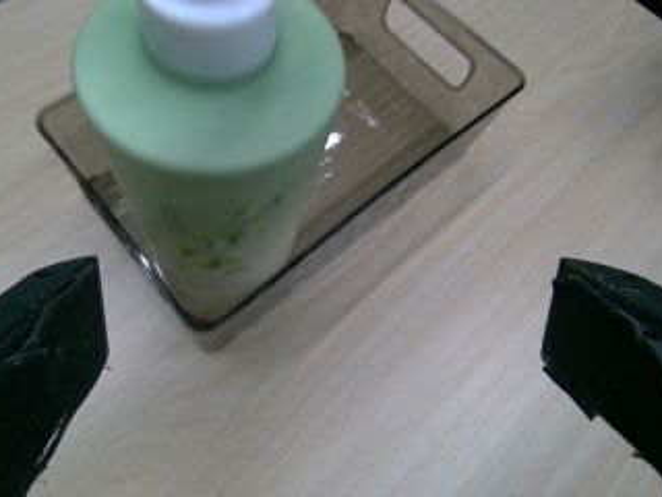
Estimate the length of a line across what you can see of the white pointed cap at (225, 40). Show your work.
Real size ≈ 3.3 cm
Edges: (145, 40), (274, 40)
Size in pixels = 274 - 145 = 129 px
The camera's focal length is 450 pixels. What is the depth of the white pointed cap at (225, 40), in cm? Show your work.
Distance from the camera = focal length × real size / size in pixels = 450 × 3.3 / 129 = 11.5 cm
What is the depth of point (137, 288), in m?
0.29
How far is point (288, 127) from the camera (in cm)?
12.5
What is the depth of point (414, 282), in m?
0.31
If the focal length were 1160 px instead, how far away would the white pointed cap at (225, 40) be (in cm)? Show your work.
Distance from the camera = focal length × real size / size in pixels = 1160 × 3.3 / 129 = 29.7 cm
